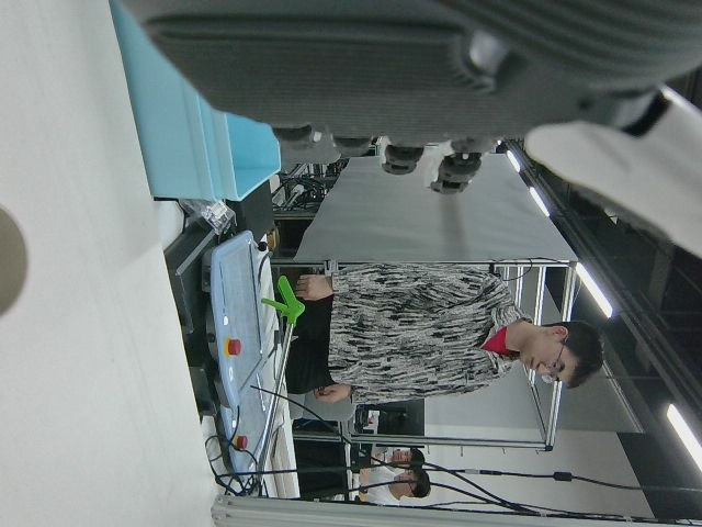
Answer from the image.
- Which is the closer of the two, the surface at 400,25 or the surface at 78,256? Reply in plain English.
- The surface at 400,25 is nearer.
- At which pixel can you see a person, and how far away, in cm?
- 439,340, 174 centimetres
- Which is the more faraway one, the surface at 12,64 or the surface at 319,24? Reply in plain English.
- That's the surface at 12,64.
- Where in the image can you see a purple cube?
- I can't spot any purple cube.
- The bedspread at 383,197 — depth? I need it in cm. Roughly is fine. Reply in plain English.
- I can't spot any bedspread.
